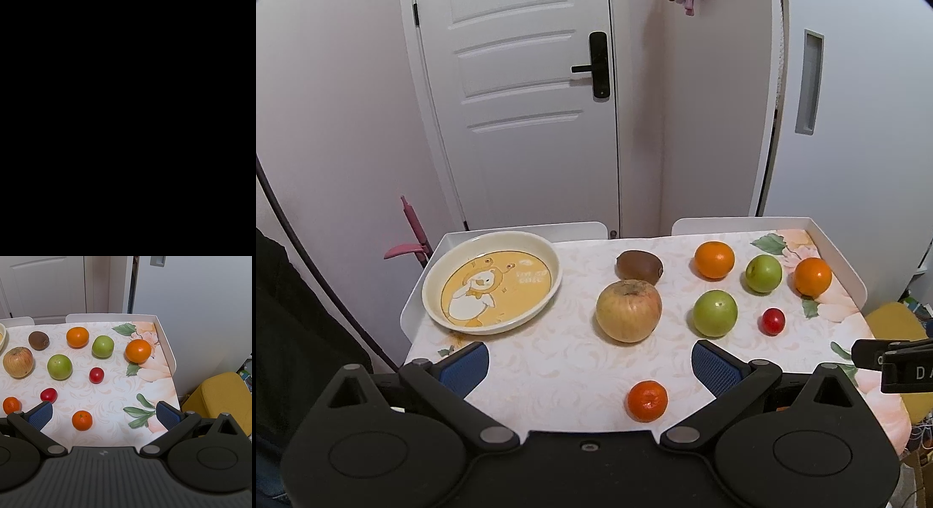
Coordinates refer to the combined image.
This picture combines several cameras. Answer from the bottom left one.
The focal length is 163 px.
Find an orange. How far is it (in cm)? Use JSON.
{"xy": [77, 337], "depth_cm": 39.3}
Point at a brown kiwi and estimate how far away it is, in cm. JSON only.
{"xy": [38, 341], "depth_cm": 39.5}
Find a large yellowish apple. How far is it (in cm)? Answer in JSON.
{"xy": [18, 361], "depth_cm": 31.3}
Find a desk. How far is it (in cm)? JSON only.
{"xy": [111, 391], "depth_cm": 33.6}
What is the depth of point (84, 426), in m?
0.268
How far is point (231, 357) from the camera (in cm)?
75.2
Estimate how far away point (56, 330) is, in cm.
46.4
